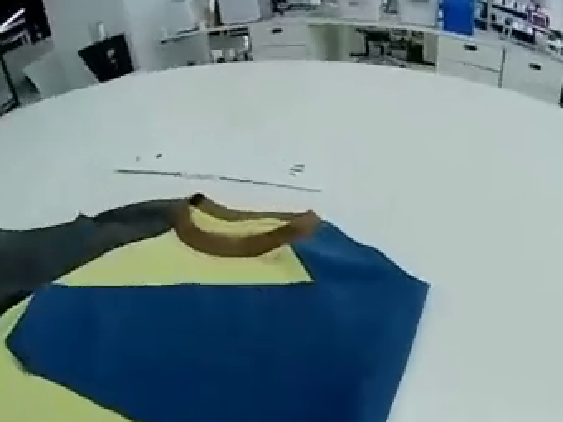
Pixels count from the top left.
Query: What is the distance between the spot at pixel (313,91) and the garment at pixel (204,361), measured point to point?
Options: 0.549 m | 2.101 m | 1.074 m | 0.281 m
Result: 0.549 m
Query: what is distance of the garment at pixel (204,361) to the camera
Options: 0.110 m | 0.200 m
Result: 0.200 m
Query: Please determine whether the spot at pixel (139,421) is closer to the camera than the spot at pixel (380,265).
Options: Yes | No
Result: Yes
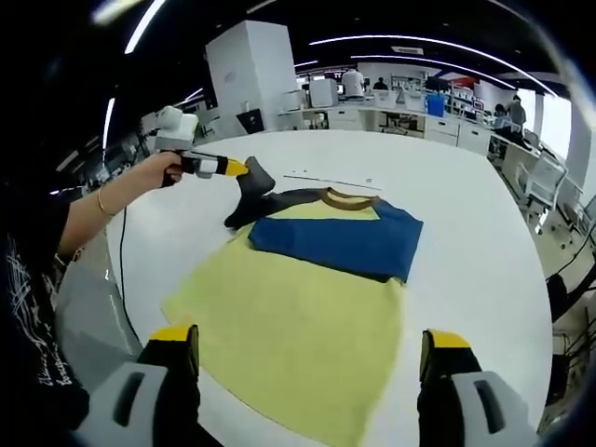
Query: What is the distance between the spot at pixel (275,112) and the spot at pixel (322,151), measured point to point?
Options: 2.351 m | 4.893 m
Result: 2.351 m
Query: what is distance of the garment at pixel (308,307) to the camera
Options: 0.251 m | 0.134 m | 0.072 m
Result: 0.251 m
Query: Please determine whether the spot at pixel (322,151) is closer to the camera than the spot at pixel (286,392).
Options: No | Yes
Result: No
